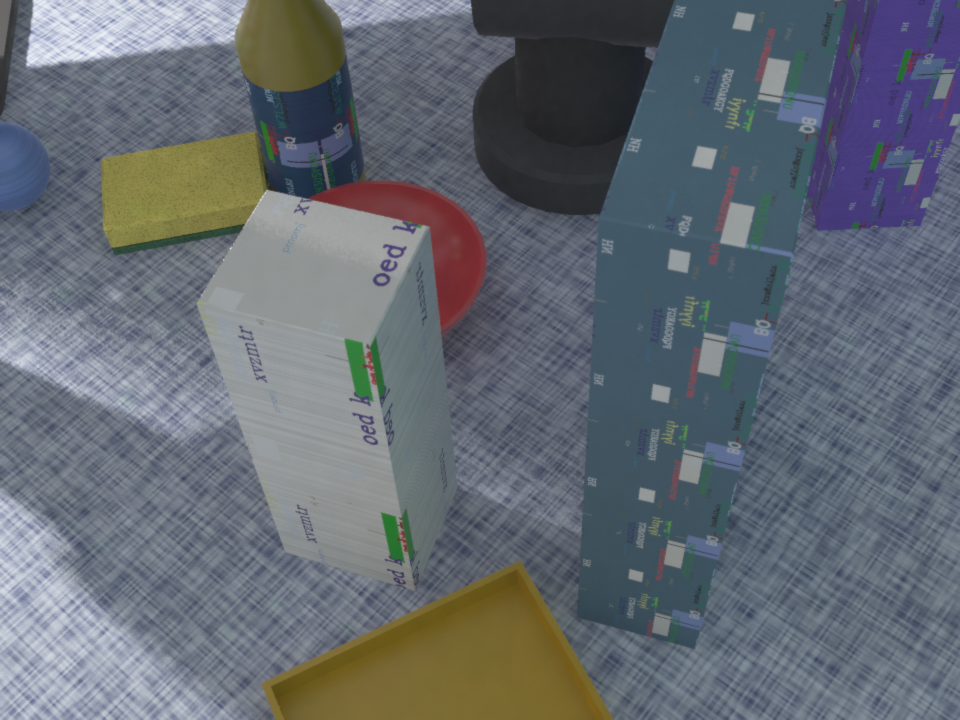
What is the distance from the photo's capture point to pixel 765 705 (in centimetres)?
57.0

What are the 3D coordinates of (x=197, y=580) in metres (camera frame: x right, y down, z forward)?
(-0.146, 0.114, 0.622)

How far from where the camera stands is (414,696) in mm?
577

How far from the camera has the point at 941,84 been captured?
25.92 inches

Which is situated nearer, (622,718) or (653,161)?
(653,161)

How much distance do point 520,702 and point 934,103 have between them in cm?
39.7

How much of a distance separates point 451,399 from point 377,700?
0.181 meters

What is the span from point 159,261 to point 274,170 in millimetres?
93

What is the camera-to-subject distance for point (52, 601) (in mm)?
618

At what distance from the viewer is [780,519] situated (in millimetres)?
629

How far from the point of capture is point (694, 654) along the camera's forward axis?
0.587 m

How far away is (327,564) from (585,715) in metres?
0.153

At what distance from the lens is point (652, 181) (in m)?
0.380

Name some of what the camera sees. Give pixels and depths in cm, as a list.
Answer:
- sponge [181, 192]: 75.8 cm

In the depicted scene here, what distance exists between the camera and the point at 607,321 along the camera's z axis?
41.0 cm

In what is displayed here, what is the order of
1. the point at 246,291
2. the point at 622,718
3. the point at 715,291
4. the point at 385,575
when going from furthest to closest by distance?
the point at 385,575 > the point at 622,718 > the point at 246,291 > the point at 715,291

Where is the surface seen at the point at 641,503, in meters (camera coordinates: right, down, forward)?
(0.067, 0.059, 0.496)

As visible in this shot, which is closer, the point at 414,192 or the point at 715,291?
the point at 715,291
